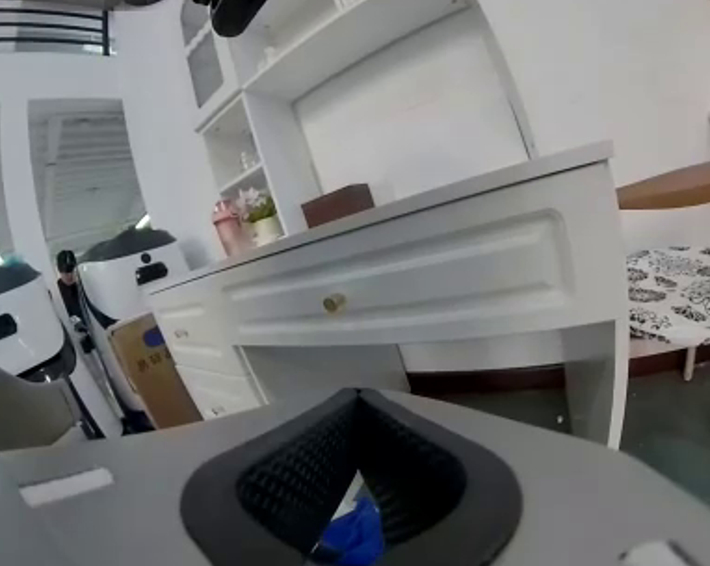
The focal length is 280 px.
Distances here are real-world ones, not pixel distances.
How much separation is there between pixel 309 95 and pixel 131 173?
3972 millimetres

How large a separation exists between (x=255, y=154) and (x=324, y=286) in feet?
3.251

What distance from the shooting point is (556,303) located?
23.3 centimetres

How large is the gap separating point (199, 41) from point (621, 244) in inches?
51.07

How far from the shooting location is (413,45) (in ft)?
2.181

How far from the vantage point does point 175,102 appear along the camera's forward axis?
1.267m

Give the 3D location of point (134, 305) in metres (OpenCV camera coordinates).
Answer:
(-1.037, 0.132, 1.144)

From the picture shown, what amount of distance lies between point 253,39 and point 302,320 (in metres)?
1.054

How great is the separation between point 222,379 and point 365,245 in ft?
1.725

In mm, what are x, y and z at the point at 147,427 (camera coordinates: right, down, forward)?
(-1026, 753, 1171)

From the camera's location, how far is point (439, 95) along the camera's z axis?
0.693m

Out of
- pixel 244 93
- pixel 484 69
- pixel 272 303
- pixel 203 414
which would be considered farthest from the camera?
pixel 203 414

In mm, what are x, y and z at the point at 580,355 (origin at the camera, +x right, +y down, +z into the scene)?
(427, 151, 448)

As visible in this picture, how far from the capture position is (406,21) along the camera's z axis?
586mm

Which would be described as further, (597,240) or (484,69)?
(484,69)

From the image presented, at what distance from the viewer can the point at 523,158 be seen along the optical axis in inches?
25.10

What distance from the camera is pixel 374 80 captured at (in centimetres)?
76.6

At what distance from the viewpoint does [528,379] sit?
2.873 ft

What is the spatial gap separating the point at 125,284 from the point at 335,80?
128.1 cm

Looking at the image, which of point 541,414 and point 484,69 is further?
point 541,414

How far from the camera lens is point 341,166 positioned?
937 millimetres

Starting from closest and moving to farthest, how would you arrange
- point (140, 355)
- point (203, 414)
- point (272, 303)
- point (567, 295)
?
point (567, 295)
point (272, 303)
point (203, 414)
point (140, 355)
